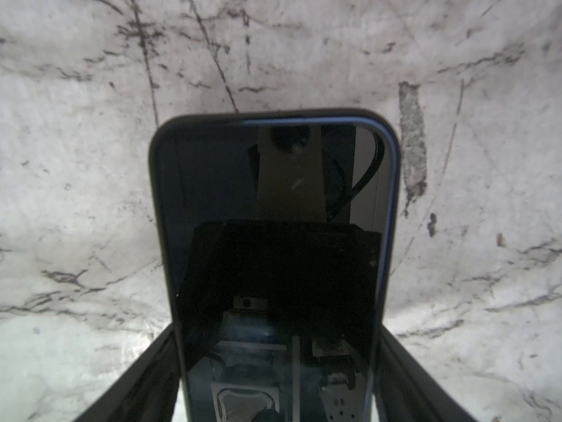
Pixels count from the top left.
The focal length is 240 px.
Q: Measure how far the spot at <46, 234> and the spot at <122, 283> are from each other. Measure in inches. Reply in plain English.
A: The distance separating the spot at <46, 234> and the spot at <122, 283> is roughly 1.3 inches.
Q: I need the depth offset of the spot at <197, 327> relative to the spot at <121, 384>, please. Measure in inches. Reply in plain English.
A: The depth of the spot at <197, 327> exceeds that of the spot at <121, 384> by 0.9 inches.
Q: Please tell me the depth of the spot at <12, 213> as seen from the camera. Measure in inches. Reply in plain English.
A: From where the picture was taken, the spot at <12, 213> is about 3.5 inches away.
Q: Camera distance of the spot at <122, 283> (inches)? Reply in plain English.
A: In this image, the depth of the spot at <122, 283> is roughly 3.8 inches.
